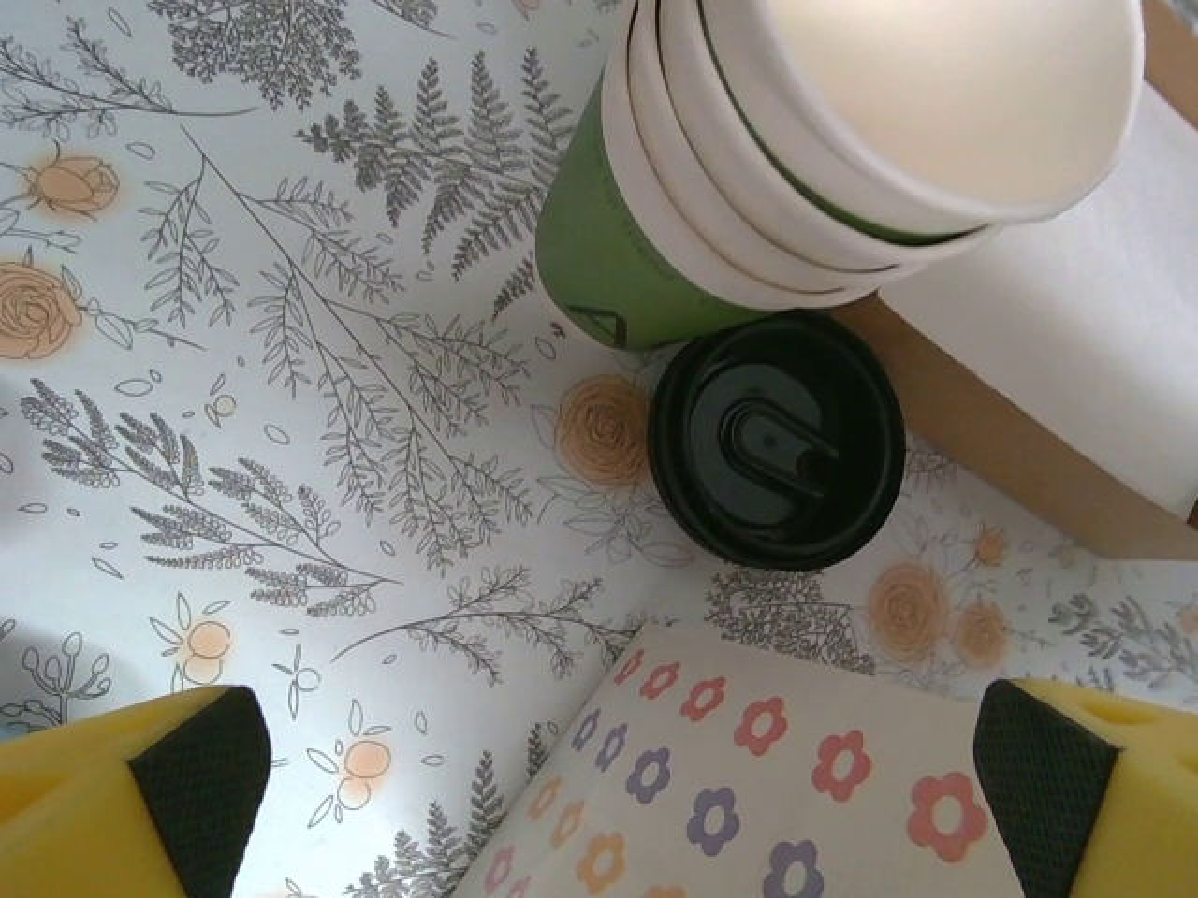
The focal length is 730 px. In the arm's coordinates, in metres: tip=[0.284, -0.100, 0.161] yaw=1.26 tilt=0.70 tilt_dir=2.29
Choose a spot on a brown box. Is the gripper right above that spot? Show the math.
Brown box: pixel (949, 406)
Going straight down, the gripper lands at: (429, 619)
Error right in the image: about 0.185 m
Error up in the image: about 0.073 m
Image right, in the arm's axes = (cos(yaw), sin(yaw)) = (cos(1.26), sin(1.26)) = (0.306, 0.952)
Image up, in the arm's axes = (-sin(yaw), cos(yaw)) = (-0.952, 0.306)
Move = error right * image right + error up * image up = 0.185 * (0.306, 0.952) + 0.073 * (-0.952, 0.306) = (-0.013, 0.198) m
Goal = tip + move = (0.284, -0.100) + (-0.013, 0.198) = (0.271, 0.098) m
Distance to move = sqrt((-0.013)^2 + 0.198^2) = 0.198 m
Lined up (within 0.02 m)? 0.198 >= 0.02, so no
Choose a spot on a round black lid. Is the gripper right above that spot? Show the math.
Round black lid: pixel (775, 420)
Going straight down, the gripper lands at: (429, 619)
Error right in the image: about 0.117 m
Error up in the image: about 0.067 m
Image right, in the arm's axes = (cos(yaw), sin(yaw)) = (cos(1.26), sin(1.26)) = (0.306, 0.952)
Image up, in the arm's axes = (-sin(yaw), cos(yaw)) = (-0.952, 0.306)
Move = error right * image right + error up * image up = 0.117 * (0.306, 0.952) + 0.067 * (-0.952, 0.306) = (-0.028, 0.132) m
Goal = tip + move = (0.284, -0.100) + (-0.028, 0.132) = (0.256, 0.032) m
Distance to move = sqrt((-0.028)^2 + 0.132^2) = 0.135 m
Lined up (within 0.02 m)? 0.135 >= 0.02, so no
